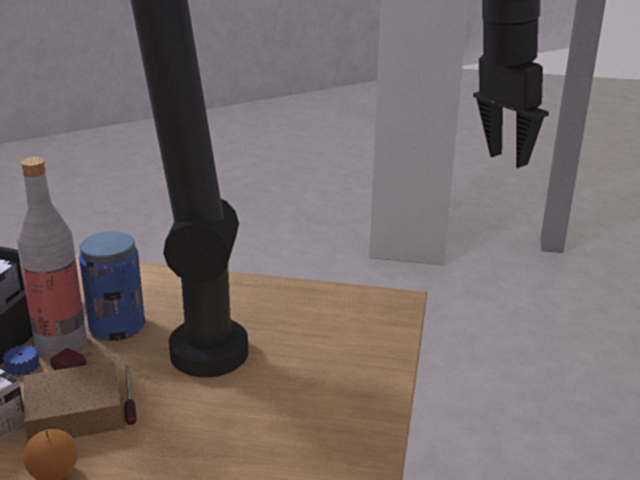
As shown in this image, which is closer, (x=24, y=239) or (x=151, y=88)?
(x=151, y=88)

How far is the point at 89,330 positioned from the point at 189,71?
0.478 meters

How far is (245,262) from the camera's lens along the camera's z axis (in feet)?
9.961

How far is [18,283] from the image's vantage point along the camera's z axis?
1346mm

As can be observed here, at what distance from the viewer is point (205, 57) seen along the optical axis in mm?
4435

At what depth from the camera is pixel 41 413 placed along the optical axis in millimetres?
1061

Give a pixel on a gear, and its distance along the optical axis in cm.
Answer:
(21,360), 119.2 cm

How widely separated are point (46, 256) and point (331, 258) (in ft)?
6.439

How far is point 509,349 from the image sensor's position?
256.8cm

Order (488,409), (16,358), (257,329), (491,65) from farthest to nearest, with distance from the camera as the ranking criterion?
(488,409)
(257,329)
(16,358)
(491,65)

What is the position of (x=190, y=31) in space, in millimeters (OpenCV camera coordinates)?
(-159, -255, 1015)

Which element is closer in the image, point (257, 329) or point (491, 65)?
point (491, 65)

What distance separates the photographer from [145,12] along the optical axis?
982mm

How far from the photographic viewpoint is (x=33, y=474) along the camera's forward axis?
0.986 metres

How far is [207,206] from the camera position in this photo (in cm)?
110.2

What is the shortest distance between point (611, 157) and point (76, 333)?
3330 mm

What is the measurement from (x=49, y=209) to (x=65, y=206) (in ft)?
7.830

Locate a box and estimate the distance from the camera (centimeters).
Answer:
(73, 401), 108.3 centimeters

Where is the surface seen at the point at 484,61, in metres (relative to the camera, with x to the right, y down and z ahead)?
(0.205, -0.223, 1.035)
